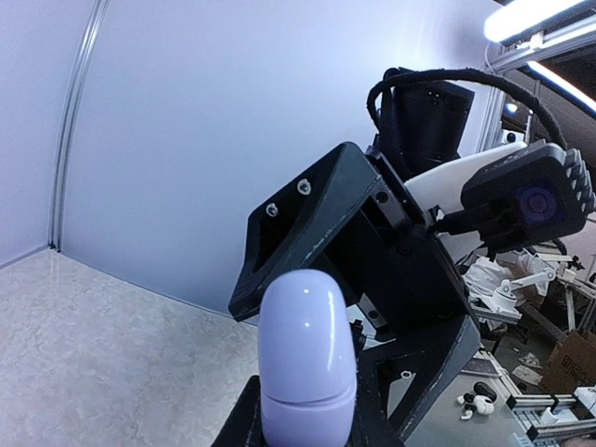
<question>What's the depth to the spot at pixel (350, 198)?</question>
<answer>Maybe 11.9 centimeters.</answer>
<question>Is the spot at pixel (255, 138) less than 41 centimeters away from where the picture was taken? (yes/no)</question>
<answer>No</answer>
<question>How much distance separates the camera from the spot at pixel (390, 267)?</question>
<answer>The camera is 15.9 centimeters from the spot at pixel (390, 267).</answer>
<question>From the camera, how far is the spot at pixel (327, 171)?</question>
<answer>Roughly 12.2 centimeters.</answer>
